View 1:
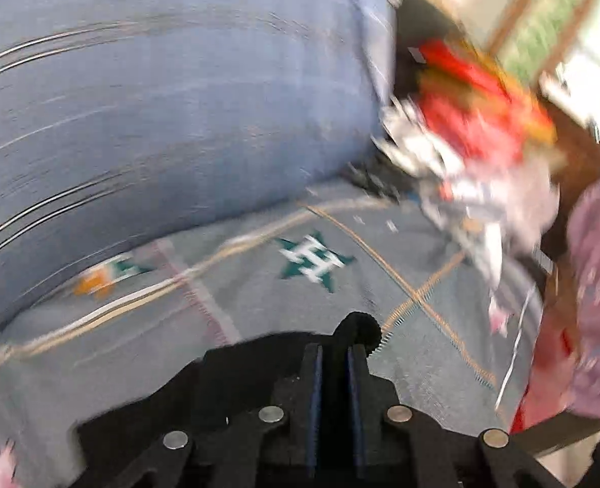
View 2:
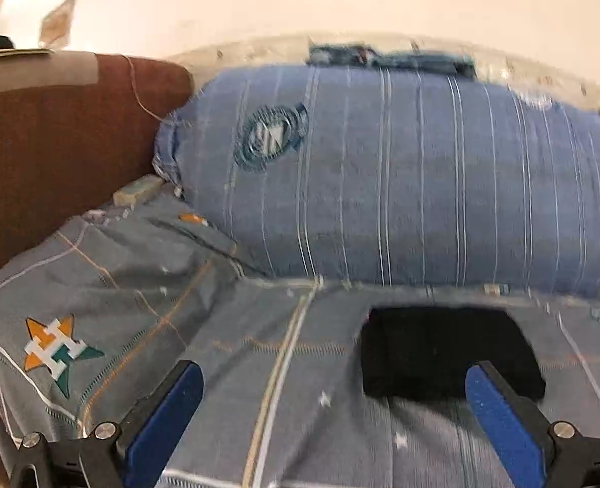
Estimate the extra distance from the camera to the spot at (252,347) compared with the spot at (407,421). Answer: approx. 0.137 meters
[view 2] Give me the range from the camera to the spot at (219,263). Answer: approx. 0.549 meters
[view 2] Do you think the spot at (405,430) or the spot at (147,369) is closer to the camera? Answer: the spot at (405,430)
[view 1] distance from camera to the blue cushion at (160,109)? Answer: approx. 0.285 meters
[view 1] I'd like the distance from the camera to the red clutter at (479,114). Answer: approx. 0.514 meters
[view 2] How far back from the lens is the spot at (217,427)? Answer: approx. 0.281 meters
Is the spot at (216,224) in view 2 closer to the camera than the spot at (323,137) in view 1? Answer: no
